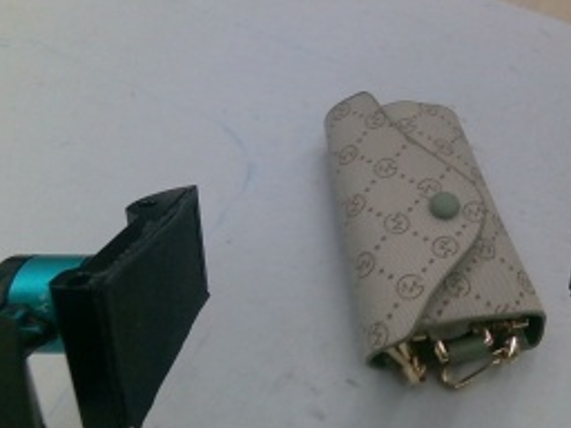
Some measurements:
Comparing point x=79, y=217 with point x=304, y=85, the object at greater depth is point x=304, y=85.
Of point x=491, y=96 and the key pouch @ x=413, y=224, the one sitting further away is point x=491, y=96.
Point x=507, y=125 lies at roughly 232 millimeters from the camera.
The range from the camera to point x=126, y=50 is 263 millimeters.
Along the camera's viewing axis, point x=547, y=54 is 267 millimeters out.
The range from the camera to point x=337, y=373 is 159 millimeters.
